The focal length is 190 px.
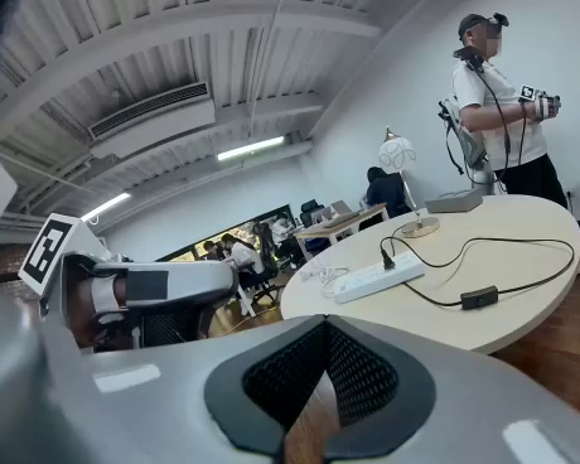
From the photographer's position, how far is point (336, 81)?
2344 millimetres

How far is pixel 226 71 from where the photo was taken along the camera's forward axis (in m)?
1.902

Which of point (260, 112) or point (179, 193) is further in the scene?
point (179, 193)

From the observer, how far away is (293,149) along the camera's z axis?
3.779 metres

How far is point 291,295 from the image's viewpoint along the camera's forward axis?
1.962 ft

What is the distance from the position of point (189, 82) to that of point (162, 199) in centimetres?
241.4

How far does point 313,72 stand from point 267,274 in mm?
3004

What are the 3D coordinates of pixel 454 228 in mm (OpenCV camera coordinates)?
(520, -8, 465)

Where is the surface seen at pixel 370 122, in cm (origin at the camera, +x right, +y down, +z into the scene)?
(102.0, -148.0, 217.3)

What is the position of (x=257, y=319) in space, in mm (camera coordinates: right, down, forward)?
(-433, 1105, 2340)

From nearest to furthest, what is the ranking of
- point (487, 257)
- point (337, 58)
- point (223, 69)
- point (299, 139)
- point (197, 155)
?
point (487, 257), point (223, 69), point (337, 58), point (197, 155), point (299, 139)

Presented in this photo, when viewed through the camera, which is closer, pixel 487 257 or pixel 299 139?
pixel 487 257

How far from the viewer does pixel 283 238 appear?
12.154 ft

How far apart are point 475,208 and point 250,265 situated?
2392mm

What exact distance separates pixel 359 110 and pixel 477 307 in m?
2.826

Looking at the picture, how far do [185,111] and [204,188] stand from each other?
7.131 feet

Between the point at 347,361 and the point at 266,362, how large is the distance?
1.59 inches

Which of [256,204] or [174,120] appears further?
[256,204]

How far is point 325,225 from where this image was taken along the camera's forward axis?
1795 millimetres

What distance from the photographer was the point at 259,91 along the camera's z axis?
97.42 inches

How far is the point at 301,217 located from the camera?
10.229 feet

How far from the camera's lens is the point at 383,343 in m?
0.070

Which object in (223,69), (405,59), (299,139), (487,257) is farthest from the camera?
(299,139)
